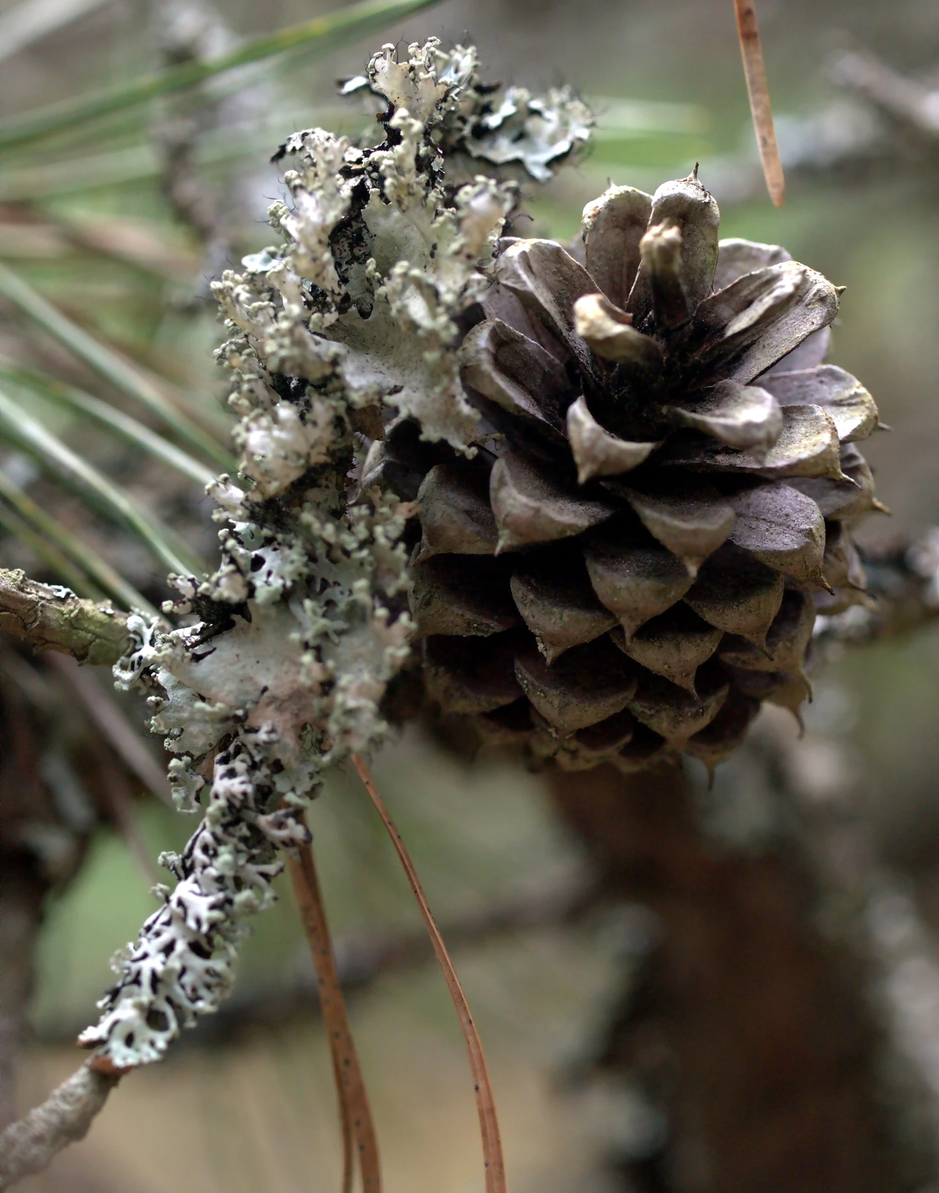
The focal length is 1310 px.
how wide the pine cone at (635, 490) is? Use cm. 4.7 cm
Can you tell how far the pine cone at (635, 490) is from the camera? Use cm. 12.8 cm
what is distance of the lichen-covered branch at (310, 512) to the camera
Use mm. 126 mm
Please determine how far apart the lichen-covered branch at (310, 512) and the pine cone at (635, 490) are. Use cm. 3.1 cm
